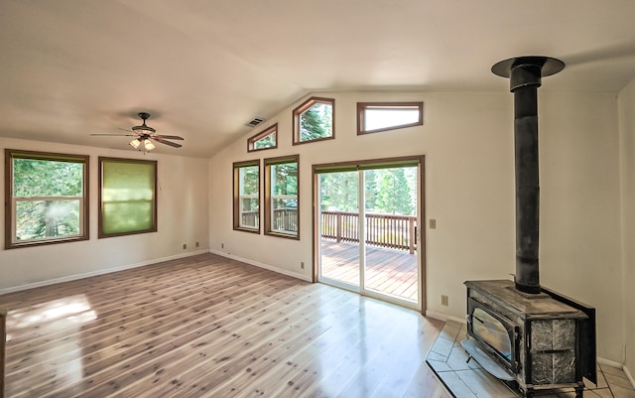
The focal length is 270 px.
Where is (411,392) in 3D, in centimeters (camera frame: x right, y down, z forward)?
(74, 153, 211)

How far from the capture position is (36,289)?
172 inches

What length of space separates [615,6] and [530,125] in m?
0.98

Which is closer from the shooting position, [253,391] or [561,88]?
[253,391]

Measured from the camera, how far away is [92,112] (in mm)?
3881

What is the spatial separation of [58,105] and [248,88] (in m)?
2.52

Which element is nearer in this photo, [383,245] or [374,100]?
[374,100]

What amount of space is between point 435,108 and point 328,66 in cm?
145

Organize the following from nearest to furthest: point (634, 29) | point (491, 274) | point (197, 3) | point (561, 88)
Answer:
1. point (634, 29)
2. point (197, 3)
3. point (561, 88)
4. point (491, 274)

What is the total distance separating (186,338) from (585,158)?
4.40 metres

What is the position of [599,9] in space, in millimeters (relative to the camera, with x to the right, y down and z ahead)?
(1404, -943, 1328)

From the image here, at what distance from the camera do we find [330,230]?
521 centimetres

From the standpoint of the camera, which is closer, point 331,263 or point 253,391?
point 253,391

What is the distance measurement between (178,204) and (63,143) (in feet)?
7.53

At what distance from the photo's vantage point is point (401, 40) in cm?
205

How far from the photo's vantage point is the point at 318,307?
3695 millimetres

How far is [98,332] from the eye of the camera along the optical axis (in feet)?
9.84

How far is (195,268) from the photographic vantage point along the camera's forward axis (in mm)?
5492

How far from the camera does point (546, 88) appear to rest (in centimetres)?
256

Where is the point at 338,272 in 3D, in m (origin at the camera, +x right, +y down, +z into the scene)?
(0.38, 1.32, 4.82)

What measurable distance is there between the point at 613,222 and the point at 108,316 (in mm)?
5585

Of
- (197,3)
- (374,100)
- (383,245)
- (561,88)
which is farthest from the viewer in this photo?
(383,245)

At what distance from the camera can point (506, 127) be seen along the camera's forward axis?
9.51 feet
